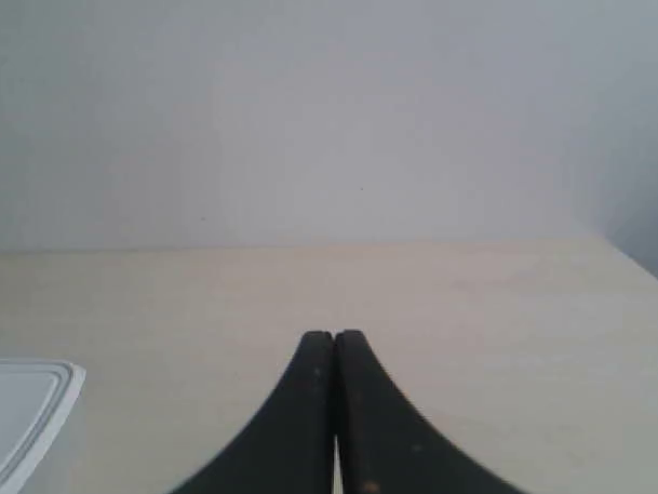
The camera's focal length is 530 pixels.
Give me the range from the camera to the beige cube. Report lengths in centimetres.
This image doesn't seem to have a beige cube in it.
